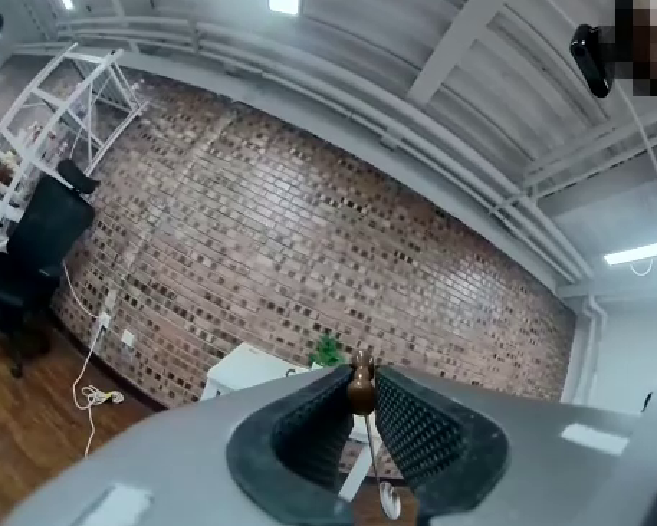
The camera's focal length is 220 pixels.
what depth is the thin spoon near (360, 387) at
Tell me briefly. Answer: Roughly 95 mm from the viewpoint.
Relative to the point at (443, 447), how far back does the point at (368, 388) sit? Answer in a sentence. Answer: My estimate is 46 mm.
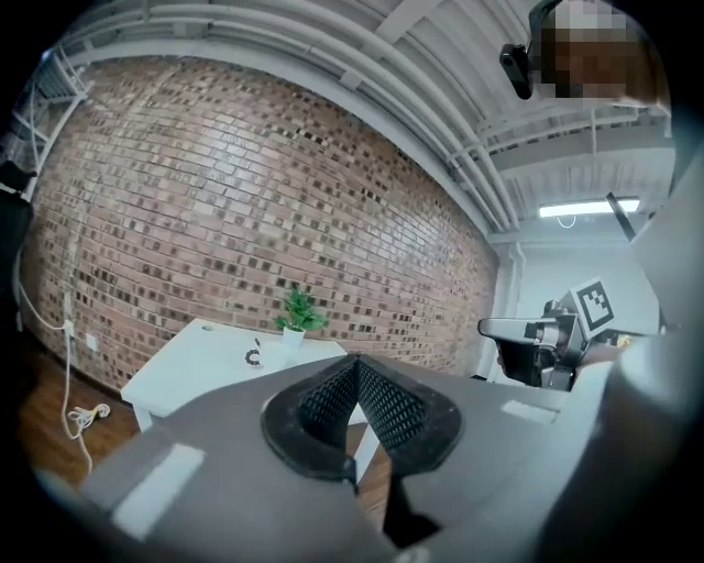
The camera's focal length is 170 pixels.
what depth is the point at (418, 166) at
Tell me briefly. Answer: Roughly 1320 mm from the viewpoint.
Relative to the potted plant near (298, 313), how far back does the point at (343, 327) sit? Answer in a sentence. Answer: My estimate is 294 mm.
